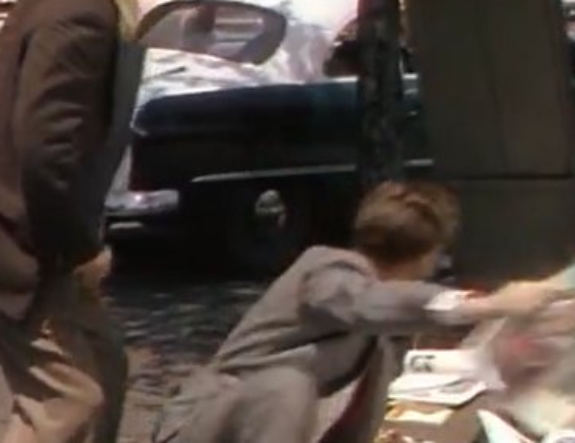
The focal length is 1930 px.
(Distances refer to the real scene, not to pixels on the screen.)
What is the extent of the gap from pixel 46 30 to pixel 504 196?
4001 millimetres

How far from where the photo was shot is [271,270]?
1039 cm

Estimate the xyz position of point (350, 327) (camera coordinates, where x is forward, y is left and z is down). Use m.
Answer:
(4.62, -0.15, 0.25)

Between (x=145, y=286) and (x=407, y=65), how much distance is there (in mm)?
2028

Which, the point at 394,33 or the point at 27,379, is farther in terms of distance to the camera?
the point at 394,33

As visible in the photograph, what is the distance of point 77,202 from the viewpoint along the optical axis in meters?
4.60

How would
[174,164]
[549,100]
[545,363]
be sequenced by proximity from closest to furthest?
[545,363]
[549,100]
[174,164]

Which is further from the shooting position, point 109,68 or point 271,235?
point 271,235

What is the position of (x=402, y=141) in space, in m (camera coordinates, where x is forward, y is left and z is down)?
(9.27, -0.55, -0.38)

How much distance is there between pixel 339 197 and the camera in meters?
10.5

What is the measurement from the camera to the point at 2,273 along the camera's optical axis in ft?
15.6

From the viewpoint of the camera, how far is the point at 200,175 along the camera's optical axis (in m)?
9.88

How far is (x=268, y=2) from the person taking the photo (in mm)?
10938

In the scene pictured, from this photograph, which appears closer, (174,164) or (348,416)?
(348,416)

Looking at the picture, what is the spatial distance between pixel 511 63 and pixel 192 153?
7.55 feet

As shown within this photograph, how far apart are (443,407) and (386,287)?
1.71m

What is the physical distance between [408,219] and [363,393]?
54 cm

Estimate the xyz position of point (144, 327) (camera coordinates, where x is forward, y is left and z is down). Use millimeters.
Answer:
(8952, 665, 490)

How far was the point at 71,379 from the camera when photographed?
484 cm

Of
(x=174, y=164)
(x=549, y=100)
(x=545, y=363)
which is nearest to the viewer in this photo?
(x=545, y=363)

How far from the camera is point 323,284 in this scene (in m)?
4.67

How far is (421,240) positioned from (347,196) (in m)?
5.80

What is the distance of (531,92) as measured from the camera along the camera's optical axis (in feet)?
26.5
